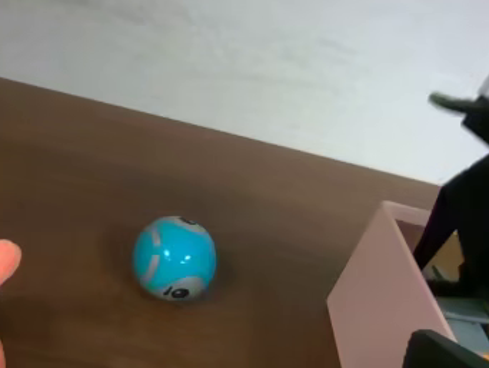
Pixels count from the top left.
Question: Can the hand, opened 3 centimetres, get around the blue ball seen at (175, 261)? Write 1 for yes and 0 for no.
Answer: 0

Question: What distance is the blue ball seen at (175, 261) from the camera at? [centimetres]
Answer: 31.0

